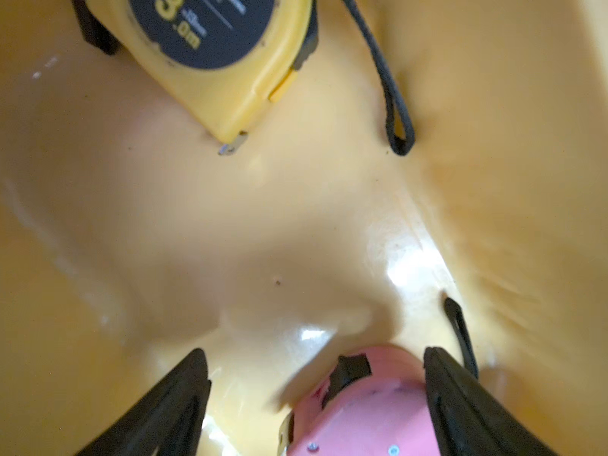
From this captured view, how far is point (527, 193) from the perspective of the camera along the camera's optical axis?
0.064m

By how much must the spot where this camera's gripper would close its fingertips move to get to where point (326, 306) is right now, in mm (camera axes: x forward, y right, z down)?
(14, 6, -16)

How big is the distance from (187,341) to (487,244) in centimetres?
12.6

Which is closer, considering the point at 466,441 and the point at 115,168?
the point at 466,441

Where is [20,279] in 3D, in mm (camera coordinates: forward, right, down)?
(88, -94, 16)

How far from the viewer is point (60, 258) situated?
0.353 feet

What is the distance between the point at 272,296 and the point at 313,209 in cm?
3.9

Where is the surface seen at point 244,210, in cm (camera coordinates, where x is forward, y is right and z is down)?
(10.2, -2.3, -0.7)

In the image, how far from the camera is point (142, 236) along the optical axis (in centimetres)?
10.6

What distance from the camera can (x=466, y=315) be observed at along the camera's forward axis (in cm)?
11.0

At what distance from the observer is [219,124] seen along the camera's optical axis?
0.074 metres

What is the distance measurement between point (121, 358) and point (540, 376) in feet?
0.542

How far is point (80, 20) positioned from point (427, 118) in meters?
0.118

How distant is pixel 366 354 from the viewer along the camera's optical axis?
109 mm

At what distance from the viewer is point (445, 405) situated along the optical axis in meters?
0.083

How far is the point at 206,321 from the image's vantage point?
11.4 cm

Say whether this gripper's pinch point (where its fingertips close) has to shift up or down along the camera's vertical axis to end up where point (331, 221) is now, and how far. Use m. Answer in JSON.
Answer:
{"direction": "up", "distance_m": 0.051}

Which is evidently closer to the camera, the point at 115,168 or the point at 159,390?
the point at 159,390

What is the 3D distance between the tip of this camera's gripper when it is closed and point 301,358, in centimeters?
2.1

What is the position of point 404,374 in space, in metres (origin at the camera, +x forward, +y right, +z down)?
(0.097, 0.038, 0.052)

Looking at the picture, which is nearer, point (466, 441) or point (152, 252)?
point (466, 441)

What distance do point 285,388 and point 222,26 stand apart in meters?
0.131

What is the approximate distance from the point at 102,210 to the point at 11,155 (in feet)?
0.120

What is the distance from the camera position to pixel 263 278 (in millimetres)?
108

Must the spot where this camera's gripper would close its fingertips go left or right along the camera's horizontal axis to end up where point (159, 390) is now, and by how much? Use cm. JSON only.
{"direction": "left", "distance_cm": 4.5}
